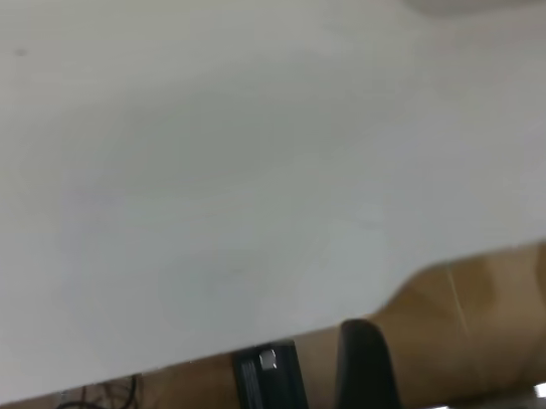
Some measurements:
**distance camera the brown floor seen at [496, 328]
Give it in cm.**
118.4cm

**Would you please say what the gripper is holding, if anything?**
Nothing that can be seen

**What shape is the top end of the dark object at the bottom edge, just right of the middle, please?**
Rounded

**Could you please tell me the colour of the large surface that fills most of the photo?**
White or light grey

